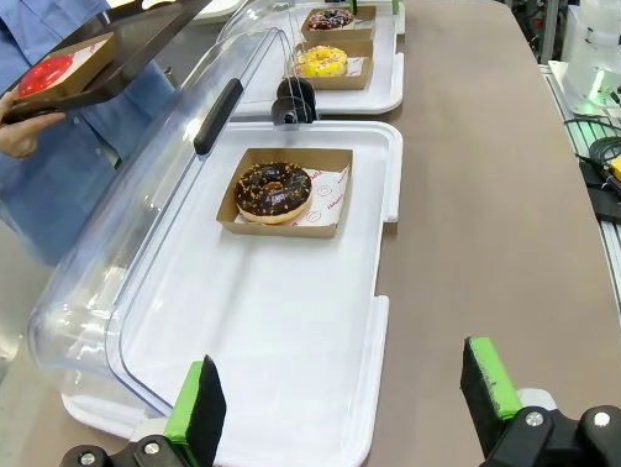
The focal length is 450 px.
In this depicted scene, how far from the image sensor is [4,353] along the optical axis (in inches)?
57.72

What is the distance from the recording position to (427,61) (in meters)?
0.747

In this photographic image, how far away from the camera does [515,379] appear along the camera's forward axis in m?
0.366

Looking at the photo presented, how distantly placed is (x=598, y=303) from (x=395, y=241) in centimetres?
23.6

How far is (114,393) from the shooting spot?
0.397 meters

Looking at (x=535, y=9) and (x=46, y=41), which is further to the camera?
(x=535, y=9)

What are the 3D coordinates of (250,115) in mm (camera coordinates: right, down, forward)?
(-91, -178, 658)

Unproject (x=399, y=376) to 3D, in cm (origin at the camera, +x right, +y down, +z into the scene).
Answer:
(8.1, 12.9, 38.7)

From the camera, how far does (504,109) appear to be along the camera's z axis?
0.629m

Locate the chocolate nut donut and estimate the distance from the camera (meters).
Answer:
[273,188], 0.526 meters

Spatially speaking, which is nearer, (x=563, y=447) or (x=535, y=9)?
(x=563, y=447)

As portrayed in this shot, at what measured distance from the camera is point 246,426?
368 mm

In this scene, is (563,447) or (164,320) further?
(164,320)

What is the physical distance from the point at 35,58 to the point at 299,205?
44.1cm

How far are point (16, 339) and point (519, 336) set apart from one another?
5.949ft

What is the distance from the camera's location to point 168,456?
0.295 ft

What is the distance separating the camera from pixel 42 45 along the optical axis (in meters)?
0.531

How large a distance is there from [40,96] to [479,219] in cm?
50.1
